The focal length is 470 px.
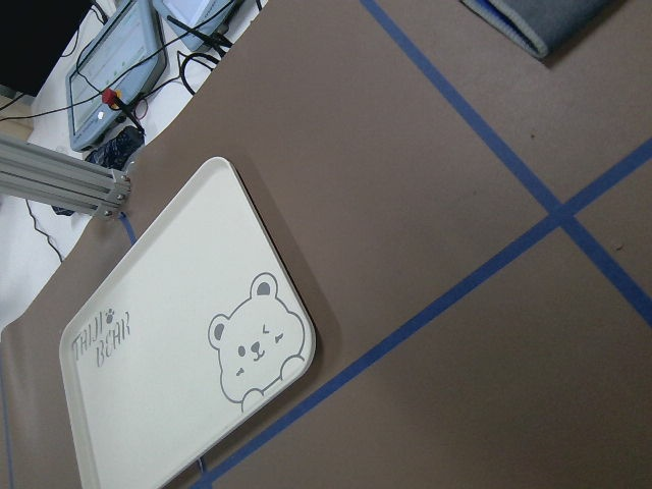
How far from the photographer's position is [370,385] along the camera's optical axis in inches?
14.39

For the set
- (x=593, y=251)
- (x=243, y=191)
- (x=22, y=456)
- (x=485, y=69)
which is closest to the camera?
(x=593, y=251)

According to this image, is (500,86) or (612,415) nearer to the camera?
(612,415)

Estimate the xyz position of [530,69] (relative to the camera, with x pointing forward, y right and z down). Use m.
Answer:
(0.337, 0.145, -0.124)

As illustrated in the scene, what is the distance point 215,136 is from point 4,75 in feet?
3.163

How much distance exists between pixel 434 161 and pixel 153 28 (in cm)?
70.1

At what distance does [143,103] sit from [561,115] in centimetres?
75.1

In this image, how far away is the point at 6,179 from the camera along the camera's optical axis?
1.743 ft

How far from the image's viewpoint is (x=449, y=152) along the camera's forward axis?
1.189ft

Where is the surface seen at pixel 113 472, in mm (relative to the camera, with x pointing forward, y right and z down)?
(534, -243, 260)

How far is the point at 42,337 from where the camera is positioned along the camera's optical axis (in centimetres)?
69.8

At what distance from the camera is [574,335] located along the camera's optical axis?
0.950 feet

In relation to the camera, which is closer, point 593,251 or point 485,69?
point 593,251

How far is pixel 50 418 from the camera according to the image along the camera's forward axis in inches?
25.33

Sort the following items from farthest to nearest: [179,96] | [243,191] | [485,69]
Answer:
1. [179,96]
2. [243,191]
3. [485,69]

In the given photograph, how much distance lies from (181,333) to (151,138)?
1.498 feet

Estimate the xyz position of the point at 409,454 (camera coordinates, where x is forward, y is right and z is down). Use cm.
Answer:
(33.7, 5.8, 15.2)

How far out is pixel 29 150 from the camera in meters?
0.532

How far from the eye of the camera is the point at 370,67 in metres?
0.425

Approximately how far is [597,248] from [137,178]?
0.540 meters

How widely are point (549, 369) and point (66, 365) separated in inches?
23.62

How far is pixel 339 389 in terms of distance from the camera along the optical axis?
0.381 m

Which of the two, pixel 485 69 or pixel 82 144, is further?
pixel 82 144
